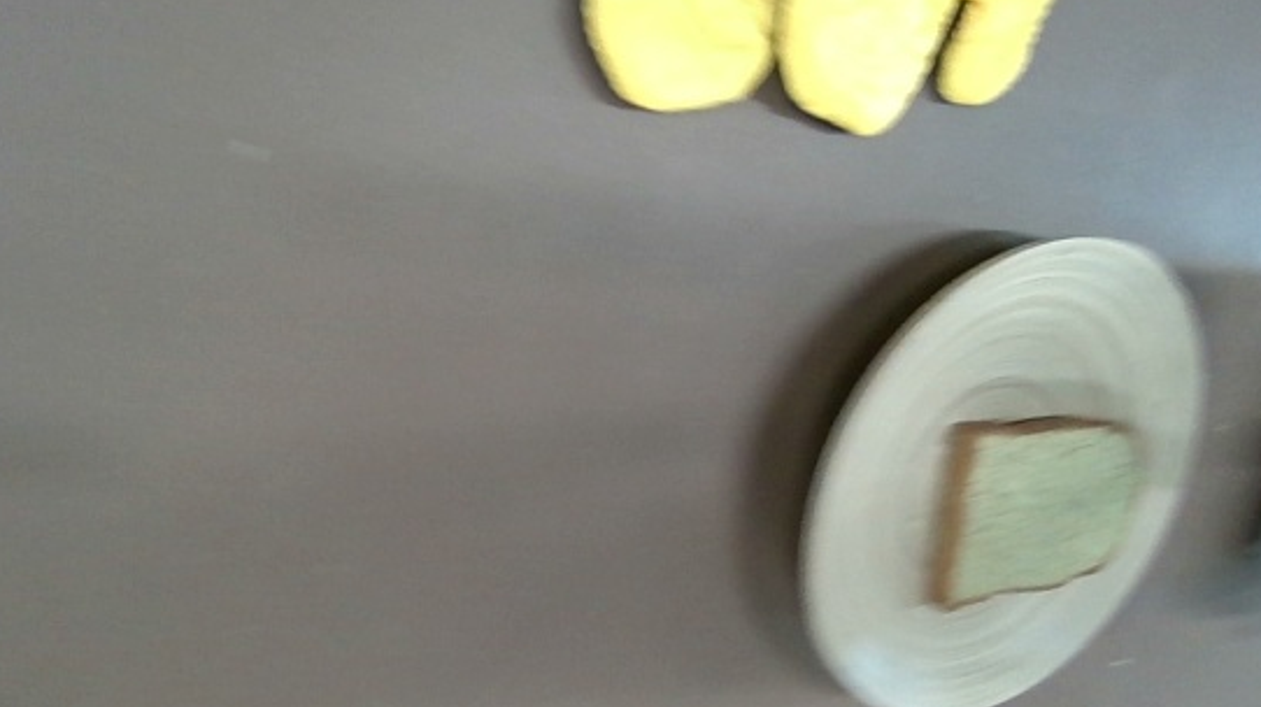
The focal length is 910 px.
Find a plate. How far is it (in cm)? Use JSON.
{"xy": [1073, 324], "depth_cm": 51.7}
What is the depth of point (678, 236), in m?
0.424
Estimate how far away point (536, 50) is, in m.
0.368
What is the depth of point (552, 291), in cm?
40.8
